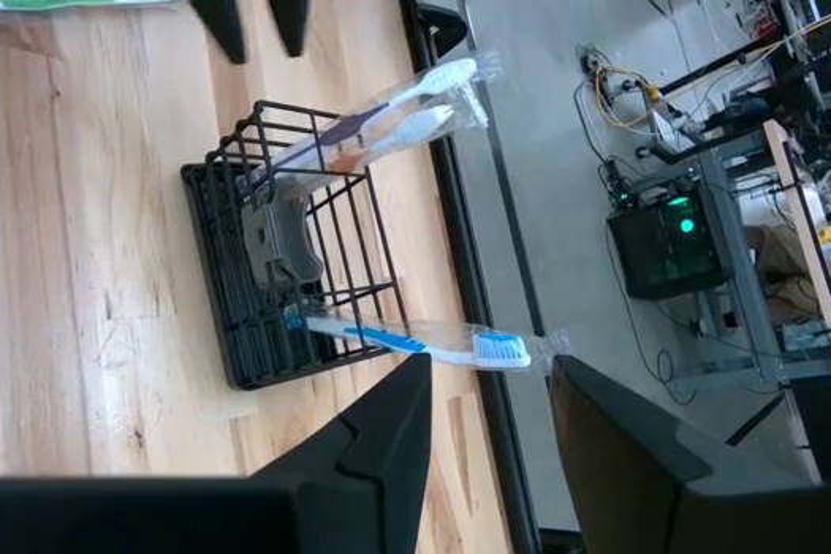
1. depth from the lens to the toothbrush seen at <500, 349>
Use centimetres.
25.9 cm
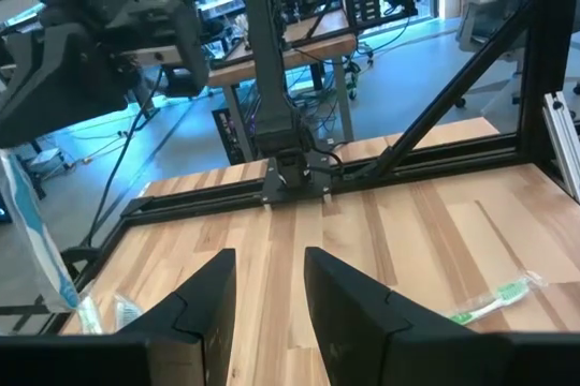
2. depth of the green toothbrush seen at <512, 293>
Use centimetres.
36.0 cm
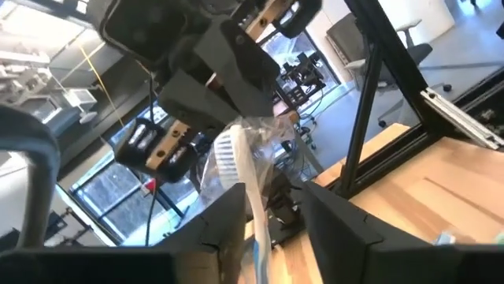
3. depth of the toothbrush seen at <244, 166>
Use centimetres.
11.8 cm
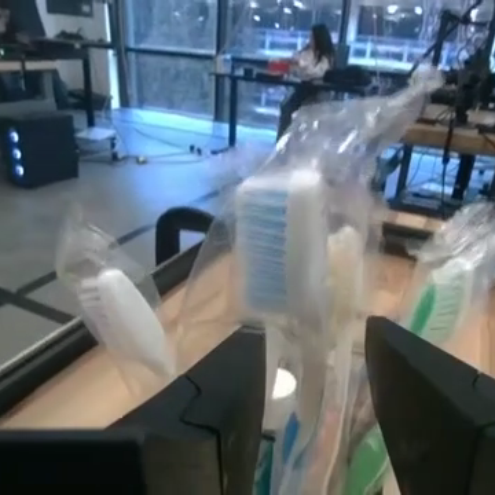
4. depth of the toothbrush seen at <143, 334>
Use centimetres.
12.9 cm
